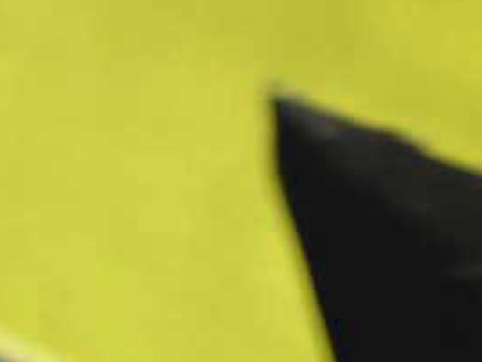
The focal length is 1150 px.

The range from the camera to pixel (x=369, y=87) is 13.7 inches.
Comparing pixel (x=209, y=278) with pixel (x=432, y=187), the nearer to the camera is pixel (x=432, y=187).
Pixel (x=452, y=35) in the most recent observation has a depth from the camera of 14.3 inches.
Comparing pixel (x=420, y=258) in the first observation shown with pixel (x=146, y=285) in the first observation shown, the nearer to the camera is pixel (x=420, y=258) in the first observation shown.
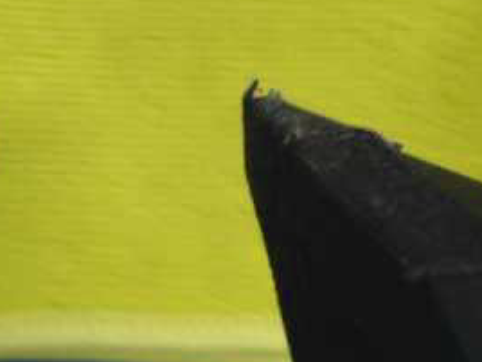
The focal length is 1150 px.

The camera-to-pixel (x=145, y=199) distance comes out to 8.4 inches.
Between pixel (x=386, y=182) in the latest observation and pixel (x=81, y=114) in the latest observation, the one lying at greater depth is pixel (x=81, y=114) in the latest observation.
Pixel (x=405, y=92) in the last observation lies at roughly 8.7 inches from the camera.
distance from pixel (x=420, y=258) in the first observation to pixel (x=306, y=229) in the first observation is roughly 1.7 inches
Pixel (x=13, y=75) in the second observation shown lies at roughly 8.4 inches from the camera.
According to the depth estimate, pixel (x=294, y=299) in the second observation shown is 5.6 inches from the camera.
